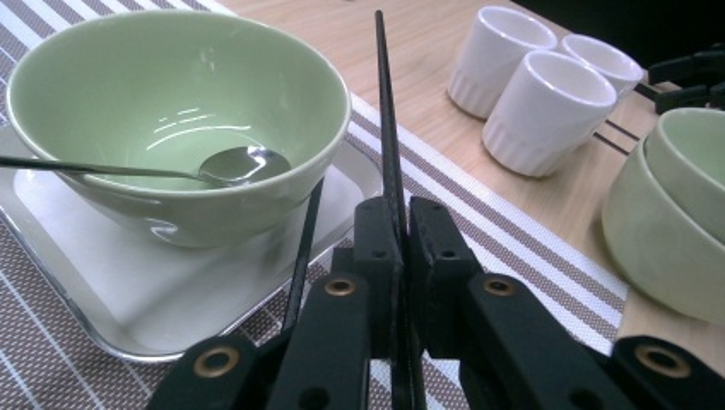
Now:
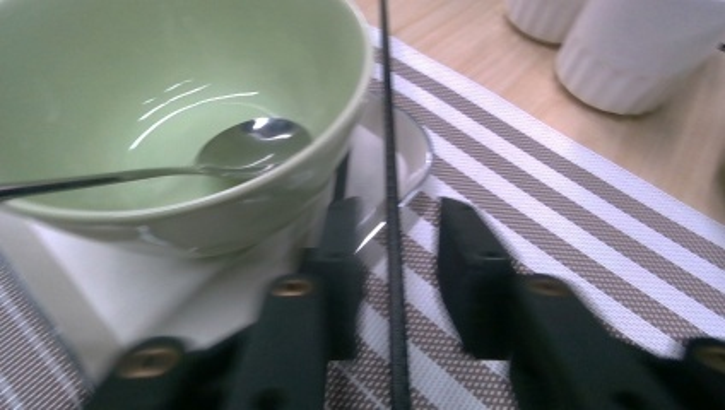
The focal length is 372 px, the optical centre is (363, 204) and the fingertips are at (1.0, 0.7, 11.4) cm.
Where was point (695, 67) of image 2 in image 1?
[576, 146]
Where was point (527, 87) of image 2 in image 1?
[460, 148]
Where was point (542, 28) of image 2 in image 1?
[474, 105]
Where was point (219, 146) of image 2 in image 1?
[217, 161]
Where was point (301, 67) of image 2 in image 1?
[290, 111]
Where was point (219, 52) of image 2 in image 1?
[226, 90]
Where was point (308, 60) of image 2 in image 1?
[296, 106]
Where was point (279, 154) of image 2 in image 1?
[265, 175]
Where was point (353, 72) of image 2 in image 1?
[334, 118]
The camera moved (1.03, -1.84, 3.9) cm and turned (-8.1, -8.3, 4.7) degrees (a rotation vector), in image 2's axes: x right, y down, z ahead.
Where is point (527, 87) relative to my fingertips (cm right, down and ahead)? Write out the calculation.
Match in image 1: (460, 148)
Lens distortion: small
Without the rotation = (460, 148) rotated by (8.1, 8.3, -4.7) degrees = (517, 77)
Disparity in x = 517 - 527 = -10 px
Pixels from centre = 517 - 363 = 154 px
Depth = (focal length * move right - pixels from centre * move ahead) / disparity = (372 * 1.03 - 154 * 3.9) / (-10) = (383.16 - 600.6) / (-10) = -217.44 / (-10) = 21.7 cm
Right of the camera = (x - centre x) * depth / focal length = (527 - 363) * 21.7 / 372 = 9.6 cm
Down from the camera = (y - centre y) * depth / focal length = (87 - 204) * 21.7 / 372 = -6.8 cm
From the fingertips = (right, down, depth) - fingertips = (9.6, -6.8, 21.7) - (1.0, 0.7, 11.4) = (8.6, -7.5, 10.3) cm
If I closed now, would that point be between the fingertips? no
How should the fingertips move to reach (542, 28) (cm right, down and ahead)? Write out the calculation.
Match in image 1: (474, 105)
Lens distortion: small, but the parallax is too slight for a reliable depth
Depth: about 23.0 cm
Right of the camera: about 11.2 cm
Down from the camera: about -11.1 cm
From the fingertips = (right, down, depth) - fingertips = (11.2, -11.1, 23.0) - (1.0, 0.7, 11.4) = (10.2, -11.8, 11.6) cm
If I closed now, would that point be between the fingertips? no
